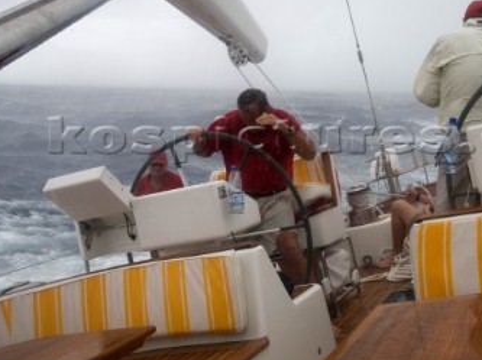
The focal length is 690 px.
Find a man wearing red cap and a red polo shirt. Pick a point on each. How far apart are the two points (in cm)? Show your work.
Man wearing red cap: pixel (468, 75), depth ≈ 369.6 cm
Red polo shirt: pixel (254, 161), depth ≈ 419.4 cm
Offset in the image plane ≈ 128.8 cm
Depth offset = 419.4 − 369.6 = 49.8 cm
Distance = √(offset in the image plane² + depth offset²) = √(128.8² + 49.8²) = 138.1 cm
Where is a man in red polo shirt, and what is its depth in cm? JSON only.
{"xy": [261, 169], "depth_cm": 417.8}
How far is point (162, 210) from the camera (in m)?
3.335
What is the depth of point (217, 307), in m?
2.865
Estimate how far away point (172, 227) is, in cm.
333.3
